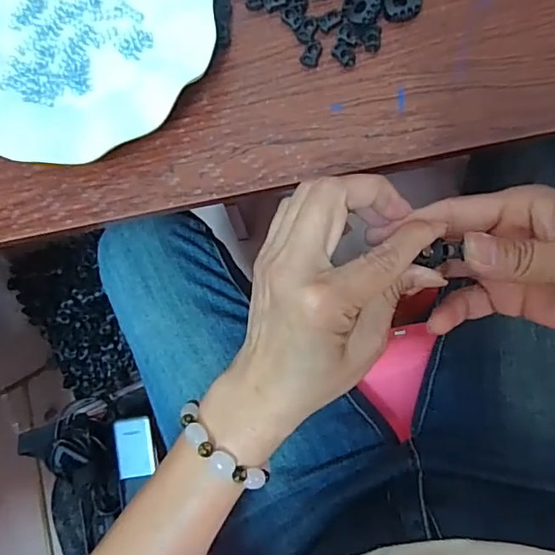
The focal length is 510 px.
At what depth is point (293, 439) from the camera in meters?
0.427

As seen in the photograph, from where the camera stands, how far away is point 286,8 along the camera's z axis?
30.5cm

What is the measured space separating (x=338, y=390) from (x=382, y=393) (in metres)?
0.266

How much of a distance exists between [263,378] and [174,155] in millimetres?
149

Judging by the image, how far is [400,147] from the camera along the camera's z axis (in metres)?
0.300

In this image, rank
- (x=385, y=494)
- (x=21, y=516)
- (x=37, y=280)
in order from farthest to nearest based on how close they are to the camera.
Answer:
1. (x=21, y=516)
2. (x=37, y=280)
3. (x=385, y=494)

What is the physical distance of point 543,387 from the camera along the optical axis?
394 mm

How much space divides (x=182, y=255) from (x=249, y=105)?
0.614 feet

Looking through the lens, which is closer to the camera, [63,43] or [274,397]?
[274,397]

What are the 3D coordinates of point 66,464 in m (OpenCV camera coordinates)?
(-0.262, 0.231, 0.640)

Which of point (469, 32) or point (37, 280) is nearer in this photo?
point (469, 32)

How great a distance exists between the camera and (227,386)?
275 mm

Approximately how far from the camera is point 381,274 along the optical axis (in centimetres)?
23.8

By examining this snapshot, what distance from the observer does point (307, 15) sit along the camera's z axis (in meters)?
0.303

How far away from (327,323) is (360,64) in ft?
0.555

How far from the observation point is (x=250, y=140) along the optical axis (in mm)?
313

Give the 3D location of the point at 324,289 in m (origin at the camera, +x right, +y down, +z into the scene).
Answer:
(0.021, 0.005, 0.226)

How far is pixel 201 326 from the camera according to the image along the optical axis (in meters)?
0.451

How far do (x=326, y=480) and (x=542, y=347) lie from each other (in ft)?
0.661

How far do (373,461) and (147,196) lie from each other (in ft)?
0.917

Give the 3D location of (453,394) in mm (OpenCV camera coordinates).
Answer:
(147, 98, 427)

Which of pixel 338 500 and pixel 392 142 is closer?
pixel 392 142

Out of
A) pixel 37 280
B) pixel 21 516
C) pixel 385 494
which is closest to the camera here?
pixel 385 494
